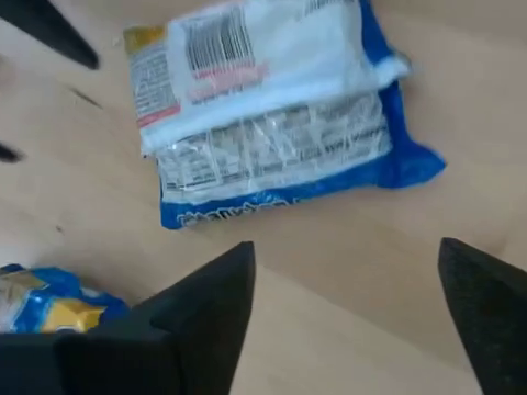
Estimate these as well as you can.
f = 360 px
Question: In tool terms, how much left/right and up/down until the tool tip points at the blue-yellow packet @ x=34, y=301? I need it in meters. Positive means right and down.
Answer: (-0.171, +0.070)

Question: How far forward until the jaws are level with the blue-yellow packet @ x=34, y=301? I need it in meters.
Answer: 0.070

